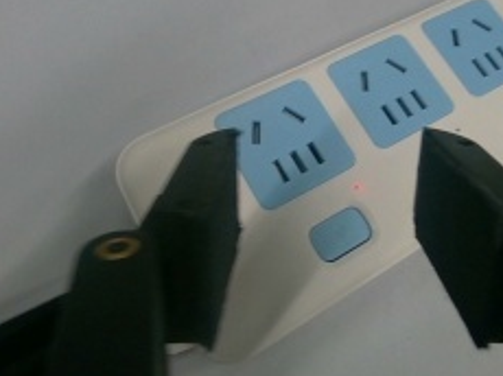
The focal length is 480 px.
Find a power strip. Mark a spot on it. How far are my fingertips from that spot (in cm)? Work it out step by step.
Where the fingertips would meet: at (327, 167), depth ≈ 11.4 cm
Power strip: at (464, 71), depth ≈ 17.0 cm
Forward = object depth - fingertip depth = 17.0 - 11.4 = 5.6 cm
Right of the fingertips ≈ 5.4 cm
Down from the fingertips ≈ -3.1 cm
Distance = sqrt(forward^2 + right^2 + down^2) = sqrt(5.6^2 + 5.4^2 + (-3.1)^2) = 8.4 cm
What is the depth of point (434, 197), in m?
0.09
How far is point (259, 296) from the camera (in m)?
0.13
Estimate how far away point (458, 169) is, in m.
0.08
